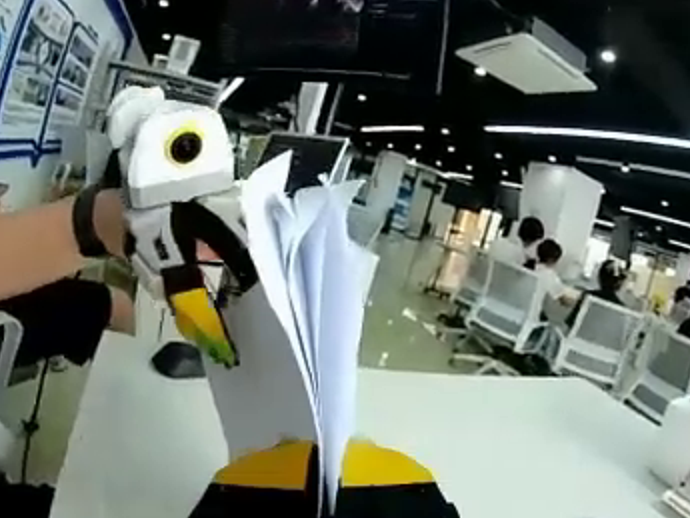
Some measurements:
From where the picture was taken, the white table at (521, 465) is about 54 cm away.
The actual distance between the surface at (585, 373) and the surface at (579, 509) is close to 236 cm.
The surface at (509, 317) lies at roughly 288 cm from the camera.
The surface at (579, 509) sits 44 cm from the camera.
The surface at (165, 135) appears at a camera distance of 24 cm.
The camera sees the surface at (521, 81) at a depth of 333 cm.
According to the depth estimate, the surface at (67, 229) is 31 cm from the camera.
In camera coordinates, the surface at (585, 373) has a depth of 239 cm.
